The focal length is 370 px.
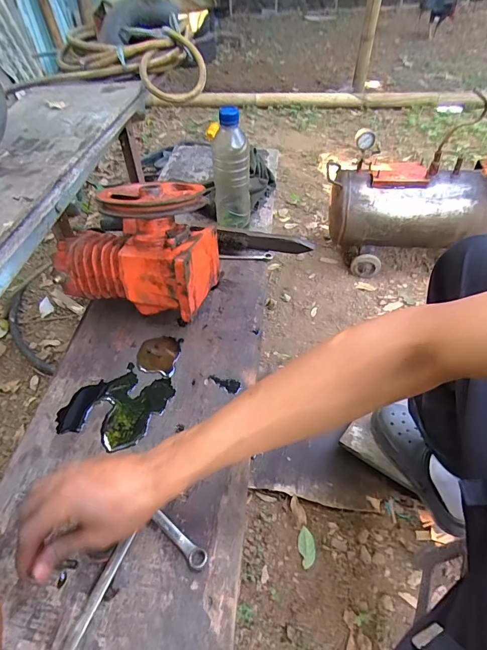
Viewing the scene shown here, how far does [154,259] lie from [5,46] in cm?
163.5

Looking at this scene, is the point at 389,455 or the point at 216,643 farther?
the point at 389,455

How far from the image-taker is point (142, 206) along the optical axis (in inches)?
18.43

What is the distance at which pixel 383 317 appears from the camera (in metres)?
0.307

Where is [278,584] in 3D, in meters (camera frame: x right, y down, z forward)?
(0.068, 0.498, 0.717)

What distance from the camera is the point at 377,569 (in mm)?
730

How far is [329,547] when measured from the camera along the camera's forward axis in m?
0.755

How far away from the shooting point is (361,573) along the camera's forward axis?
0.726 m

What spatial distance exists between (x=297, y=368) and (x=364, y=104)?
2477 mm

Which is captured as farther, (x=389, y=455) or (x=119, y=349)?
(x=389, y=455)

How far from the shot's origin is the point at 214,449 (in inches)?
12.41

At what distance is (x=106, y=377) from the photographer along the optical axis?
0.533 m

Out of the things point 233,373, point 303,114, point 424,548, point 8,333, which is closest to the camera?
point 233,373

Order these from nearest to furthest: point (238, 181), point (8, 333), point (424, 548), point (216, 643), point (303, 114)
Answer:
point (216, 643), point (238, 181), point (424, 548), point (8, 333), point (303, 114)

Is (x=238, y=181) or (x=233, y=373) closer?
(x=233, y=373)

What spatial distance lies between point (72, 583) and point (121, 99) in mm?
763

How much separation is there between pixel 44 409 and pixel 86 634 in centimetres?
25.7

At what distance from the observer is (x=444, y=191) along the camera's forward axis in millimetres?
1097

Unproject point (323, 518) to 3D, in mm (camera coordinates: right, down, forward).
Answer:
(170, 409, 792)

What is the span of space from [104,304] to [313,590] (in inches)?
25.80

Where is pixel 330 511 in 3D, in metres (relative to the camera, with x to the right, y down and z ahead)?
(0.185, 0.399, 0.800)

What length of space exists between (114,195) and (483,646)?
0.628 metres

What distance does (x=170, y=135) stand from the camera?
2047 millimetres
